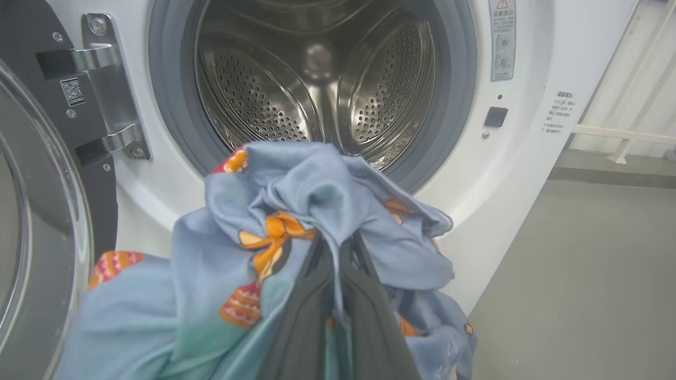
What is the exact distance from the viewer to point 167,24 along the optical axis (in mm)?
237

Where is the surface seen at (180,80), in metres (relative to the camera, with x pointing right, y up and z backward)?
(-0.152, 0.105, -0.265)

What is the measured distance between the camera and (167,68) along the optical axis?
0.843 feet

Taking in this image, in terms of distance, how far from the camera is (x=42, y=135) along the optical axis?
130mm

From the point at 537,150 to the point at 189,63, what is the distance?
0.39 m

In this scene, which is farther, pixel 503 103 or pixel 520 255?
pixel 520 255

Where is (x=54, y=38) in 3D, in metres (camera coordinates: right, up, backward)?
(-0.207, 0.111, -0.190)

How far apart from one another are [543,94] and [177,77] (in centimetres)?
36.9

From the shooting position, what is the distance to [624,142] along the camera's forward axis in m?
1.23

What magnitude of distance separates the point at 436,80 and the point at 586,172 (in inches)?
51.74

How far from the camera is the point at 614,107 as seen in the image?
1133 mm

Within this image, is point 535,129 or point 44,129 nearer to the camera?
point 44,129

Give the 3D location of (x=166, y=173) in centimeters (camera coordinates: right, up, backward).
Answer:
(-19.5, 1.9, -31.7)

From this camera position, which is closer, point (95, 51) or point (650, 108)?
point (95, 51)

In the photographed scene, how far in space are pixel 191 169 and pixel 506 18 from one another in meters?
0.36

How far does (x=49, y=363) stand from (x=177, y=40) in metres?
0.26

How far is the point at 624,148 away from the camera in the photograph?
48.62 inches

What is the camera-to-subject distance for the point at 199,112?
0.31 m

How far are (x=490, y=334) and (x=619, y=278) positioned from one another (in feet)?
1.60

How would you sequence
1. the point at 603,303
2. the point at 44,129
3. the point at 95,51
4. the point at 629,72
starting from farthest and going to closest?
the point at 629,72, the point at 603,303, the point at 95,51, the point at 44,129

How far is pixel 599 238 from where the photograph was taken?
0.86 meters

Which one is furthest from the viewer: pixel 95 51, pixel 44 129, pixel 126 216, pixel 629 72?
pixel 629 72

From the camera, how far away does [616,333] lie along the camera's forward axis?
1.907ft
